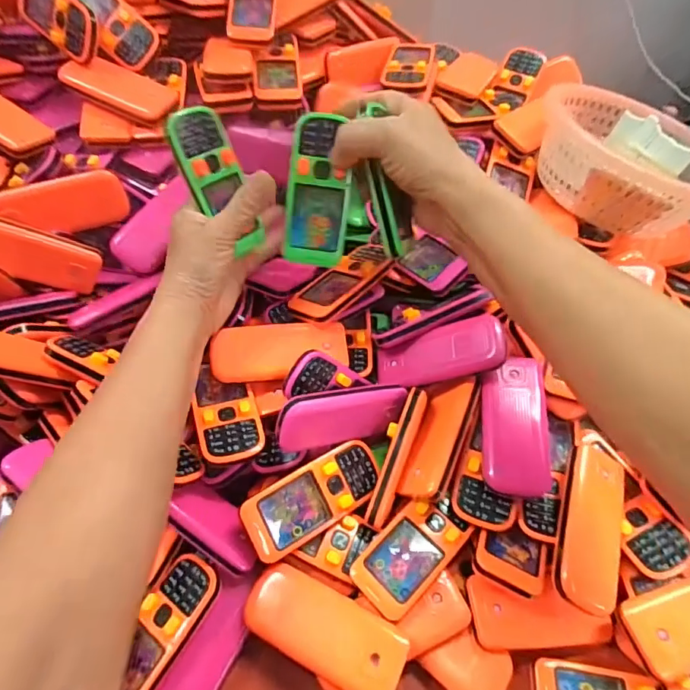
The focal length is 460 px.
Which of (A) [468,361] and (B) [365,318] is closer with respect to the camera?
(A) [468,361]

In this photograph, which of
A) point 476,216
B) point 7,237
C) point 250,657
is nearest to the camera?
point 476,216

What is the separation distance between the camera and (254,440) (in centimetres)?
32.6

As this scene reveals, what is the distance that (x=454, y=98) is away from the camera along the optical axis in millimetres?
446

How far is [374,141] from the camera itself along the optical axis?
29.2 cm

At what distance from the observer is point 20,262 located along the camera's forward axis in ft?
1.176

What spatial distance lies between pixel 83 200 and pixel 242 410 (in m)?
0.221

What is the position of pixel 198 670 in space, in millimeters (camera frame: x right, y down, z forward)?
(-93, 206, 293)

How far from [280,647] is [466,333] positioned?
245 millimetres

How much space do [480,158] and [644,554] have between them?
0.340m

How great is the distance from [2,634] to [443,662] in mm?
251

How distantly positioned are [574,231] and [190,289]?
317mm

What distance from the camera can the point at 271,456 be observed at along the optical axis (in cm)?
35.0

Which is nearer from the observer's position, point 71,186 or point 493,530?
point 493,530

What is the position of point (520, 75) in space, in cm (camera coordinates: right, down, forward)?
(18.3, -28.1, 48.3)

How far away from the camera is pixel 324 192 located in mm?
337

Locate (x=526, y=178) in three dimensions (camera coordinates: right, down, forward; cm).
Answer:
(16.9, -15.5, 43.0)

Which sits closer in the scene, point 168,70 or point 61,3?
point 61,3

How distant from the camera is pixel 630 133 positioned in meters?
0.416

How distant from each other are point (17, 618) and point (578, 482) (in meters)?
0.316

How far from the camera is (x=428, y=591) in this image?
0.308 meters

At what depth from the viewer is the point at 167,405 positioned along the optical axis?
0.264m

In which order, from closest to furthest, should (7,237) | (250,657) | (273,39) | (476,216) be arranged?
1. (476,216)
2. (250,657)
3. (7,237)
4. (273,39)
